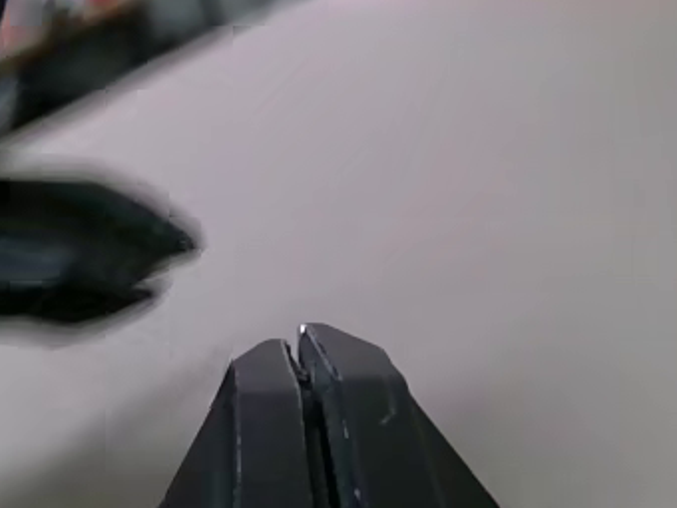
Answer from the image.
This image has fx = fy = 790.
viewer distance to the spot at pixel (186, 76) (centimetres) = 72.5
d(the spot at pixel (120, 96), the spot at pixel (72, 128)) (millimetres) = 67
